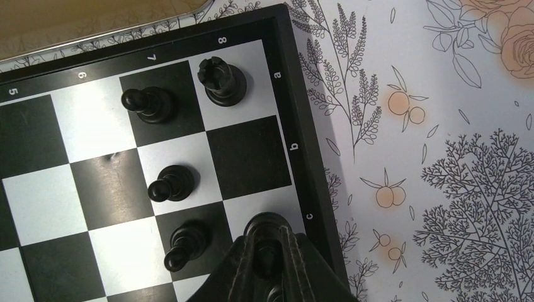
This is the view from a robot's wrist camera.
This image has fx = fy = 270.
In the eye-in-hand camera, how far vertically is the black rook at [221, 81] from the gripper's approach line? up 5.4 cm
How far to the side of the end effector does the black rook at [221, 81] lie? left 1.8 cm
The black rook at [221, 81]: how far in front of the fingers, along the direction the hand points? ~2.1 cm
